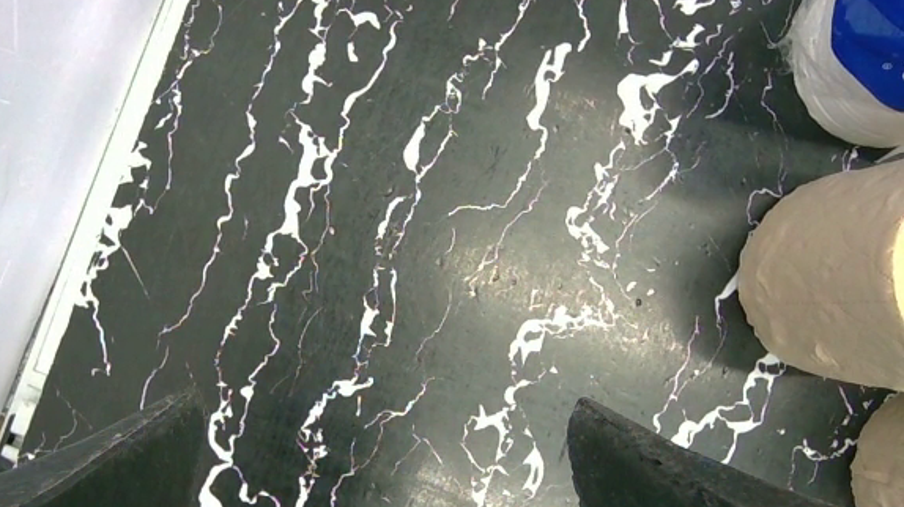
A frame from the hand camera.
Question: Which way, right or left, should a helper shove the white roll at (840, 104), as seen by the camera, so the gap between it and the gripper shrinks?
Answer: left

Question: Turn the image a quarter turn counterclockwise. Which of the white roll at (840, 104) or the gripped tan roll at (822, 262) would then be further left?
Answer: the white roll

